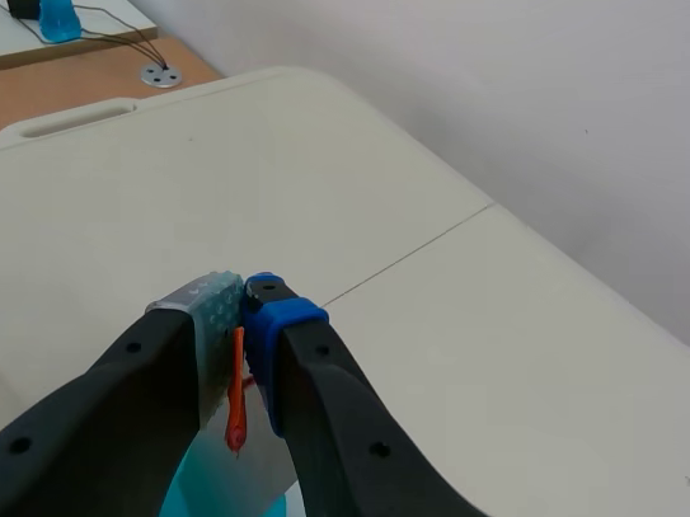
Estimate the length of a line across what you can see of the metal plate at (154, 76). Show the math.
Real size: about 7.5 cm
Edge pixels: (140, 73), (182, 80)
Size in the image = sqrt((182 - 140)^2 + (80 - 73)^2) = 43 px
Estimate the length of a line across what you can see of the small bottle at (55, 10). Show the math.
Real size: about 5.4 cm
Edge pixels: (40, 11), (73, 9)
Size in the image = sqrt((73 - 40)^2 + (11 - 9)^2) = 33 px
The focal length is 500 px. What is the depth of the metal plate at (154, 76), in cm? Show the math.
Depth = focal length * real size / size in the image = 500 * 7.5 / 43 = 87.2 cm
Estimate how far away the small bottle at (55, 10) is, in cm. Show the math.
Depth = focal length * real size / size in the image = 500 * 5.4 / 33 = 81.8 cm
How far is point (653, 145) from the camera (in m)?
0.458
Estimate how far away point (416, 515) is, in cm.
5.7
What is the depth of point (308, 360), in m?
0.091
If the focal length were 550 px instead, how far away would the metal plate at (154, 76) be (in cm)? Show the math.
Depth = focal length * real size / size in the image = 550 * 7.5 / 43 = 95.9 cm
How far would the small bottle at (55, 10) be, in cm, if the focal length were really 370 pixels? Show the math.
Depth = focal length * real size / size in the image = 370 * 5.4 / 33 = 60.5 cm
